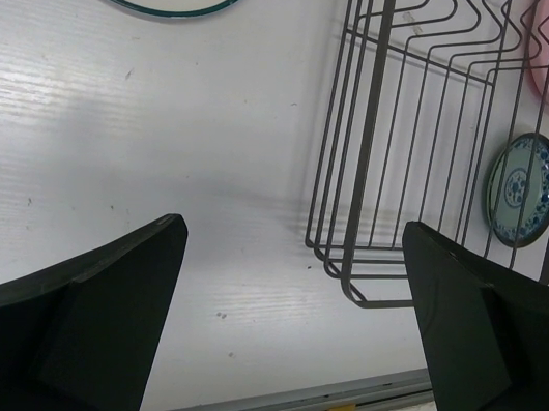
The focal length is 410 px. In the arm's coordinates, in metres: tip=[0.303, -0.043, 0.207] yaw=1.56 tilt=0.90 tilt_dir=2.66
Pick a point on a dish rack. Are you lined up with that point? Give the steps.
Dish rack: pixel (429, 98)
Going straight down, the gripper lands at: (176, 177)
Gap right in the picture ≈ 0.263 m
Gap up in the picture ≈ 0.074 m
Picture right, in the arm's axes = (cos(yaw), sin(yaw)) = (cos(1.56), sin(1.56)) = (0.011, 1.000)
Picture up, in the arm's axes = (-sin(yaw), cos(yaw)) = (-1.000, 0.011)
Move = gap right × picture right + gap up × picture up = 0.263 × (0.011, 1.000) + 0.074 × (-1.000, 0.011) = (-0.071, 0.264) m
Target = tip + move = (0.303, -0.043) + (-0.071, 0.264) = (0.232, 0.221) m
Length of the move = √((-0.071)² + 0.264²) = 0.273 m
Lined up (within 0.02 m)? 0.273 ≥ 0.02, so no
